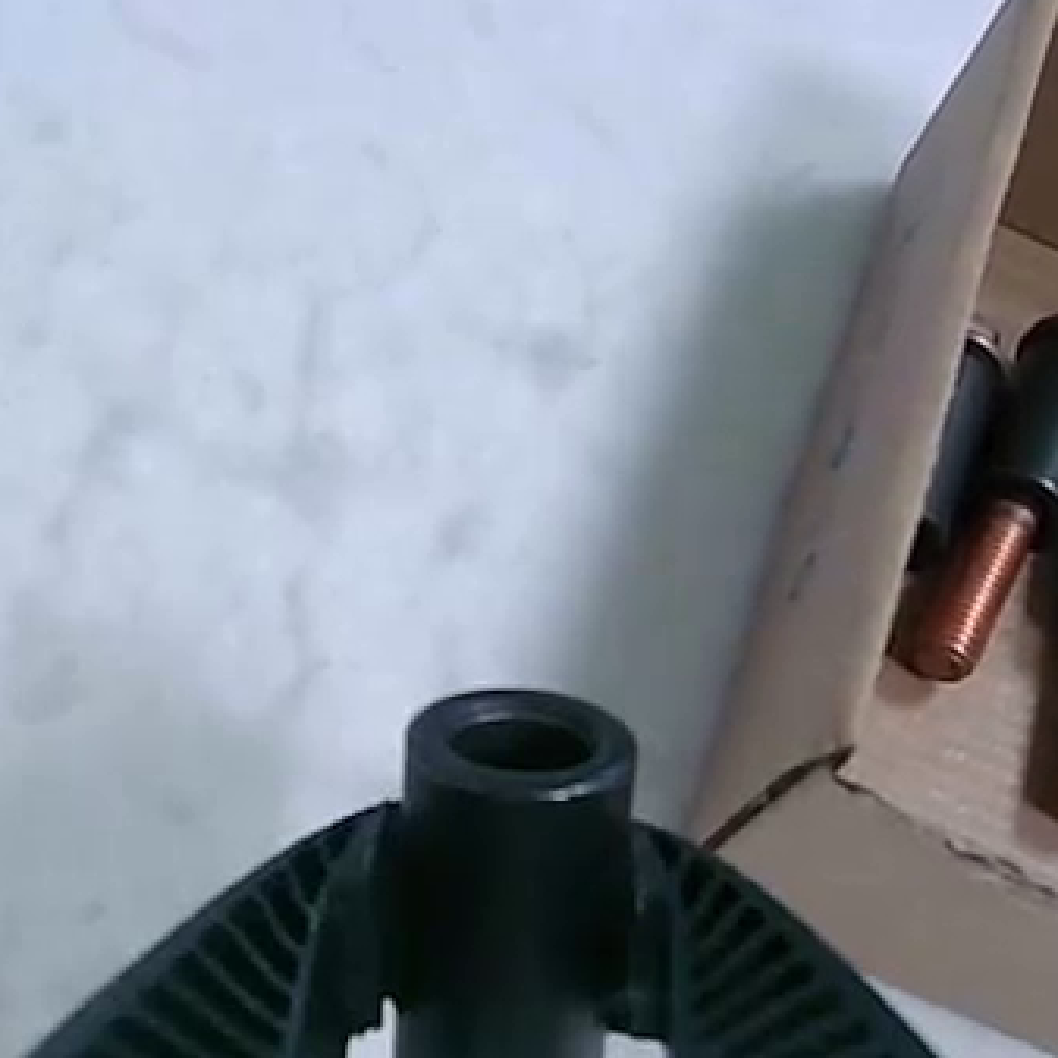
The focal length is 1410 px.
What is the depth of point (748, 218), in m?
0.250
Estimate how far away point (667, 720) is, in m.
0.202
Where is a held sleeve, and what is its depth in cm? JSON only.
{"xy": [516, 937], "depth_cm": 11.7}
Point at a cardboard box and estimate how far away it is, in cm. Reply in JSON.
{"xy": [902, 434], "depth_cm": 17.4}
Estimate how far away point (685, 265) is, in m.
0.242
